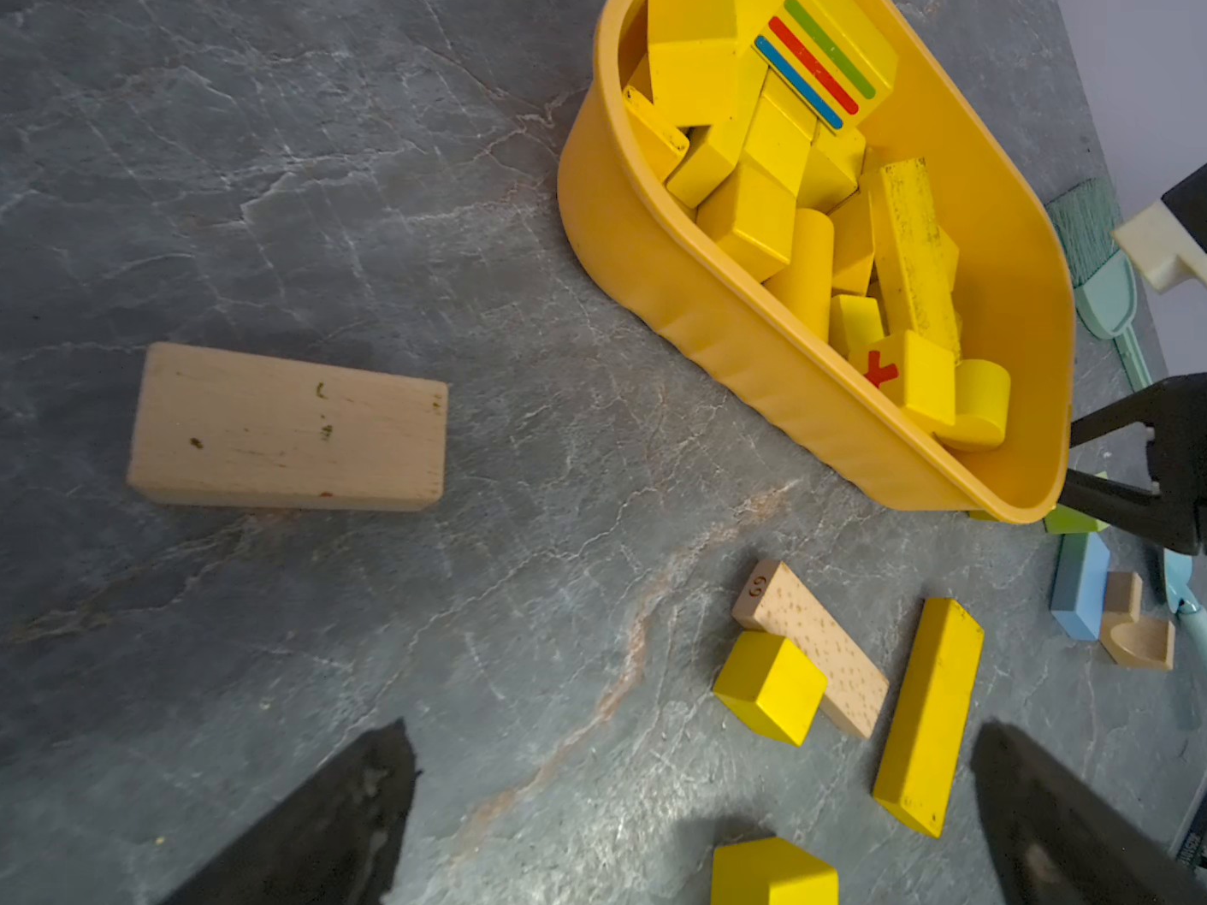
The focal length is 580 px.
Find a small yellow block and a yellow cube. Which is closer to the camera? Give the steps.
Small yellow block: pixel (934, 701), depth ≈ 25.3 cm
Yellow cube: pixel (774, 897), depth ≈ 17.6 cm
Compare the depths: 17.6 < 25.3
Answer: yellow cube
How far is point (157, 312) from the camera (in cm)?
14.4
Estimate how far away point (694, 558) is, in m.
0.217
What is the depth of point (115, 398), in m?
0.137
